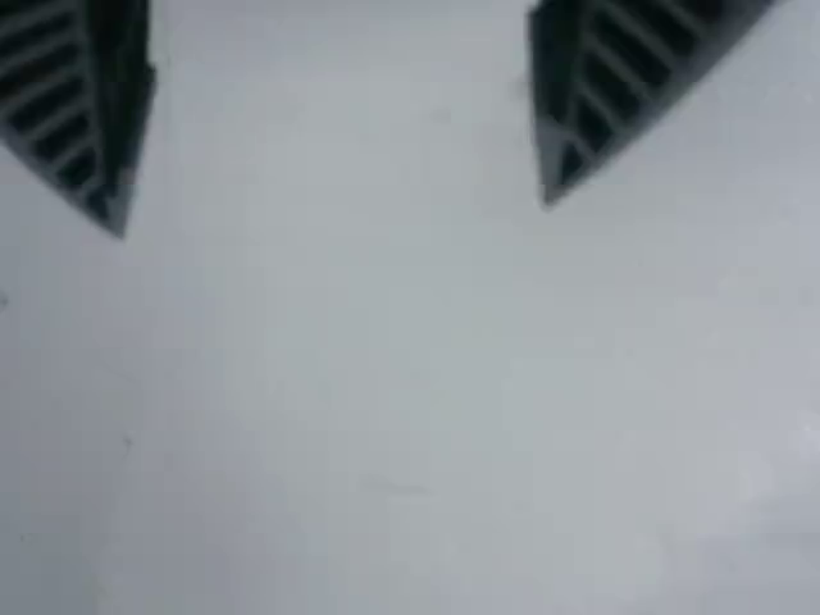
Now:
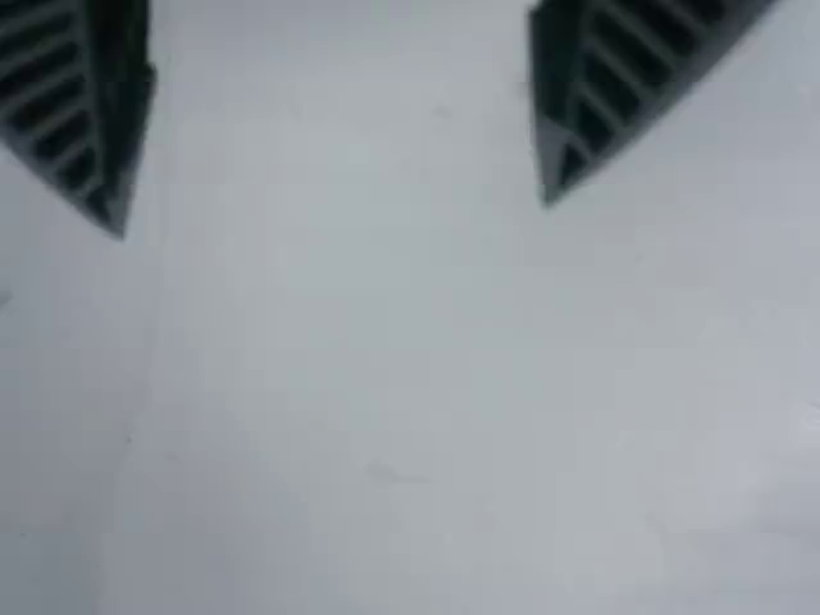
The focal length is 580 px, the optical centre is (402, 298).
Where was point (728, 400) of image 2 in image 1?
[727, 402]
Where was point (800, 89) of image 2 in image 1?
[800, 90]
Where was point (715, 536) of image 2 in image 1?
[714, 538]
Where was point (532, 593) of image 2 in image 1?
[530, 595]
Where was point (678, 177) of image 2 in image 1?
[678, 179]
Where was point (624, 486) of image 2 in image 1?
[623, 488]
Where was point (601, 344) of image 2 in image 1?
[600, 345]
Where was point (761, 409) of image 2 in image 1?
[760, 411]
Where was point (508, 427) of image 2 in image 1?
[506, 428]
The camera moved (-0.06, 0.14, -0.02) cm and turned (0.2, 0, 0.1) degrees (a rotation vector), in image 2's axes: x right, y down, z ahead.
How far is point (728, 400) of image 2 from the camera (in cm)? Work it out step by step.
Match in image 1: (727, 402)
Lens distortion: small
Without the rotation = (727, 402) rotated by (-0.2, 0, -0.1) degrees = (727, 404)
Parallax in y = 404 - 400 = 4 px, too small to triangulate
Estimated depth ≈ 24.6 cm
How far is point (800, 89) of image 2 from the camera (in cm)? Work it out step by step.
Match in image 1: (800, 90)
Lens distortion: small
Without the rotation = (800, 90) rotated by (-0.2, 0, -0.1) degrees = (799, 92)
Parallax in y = 92 - 89 = 3 px, too small to triangulate
Estimated depth ≈ 24.4 cm
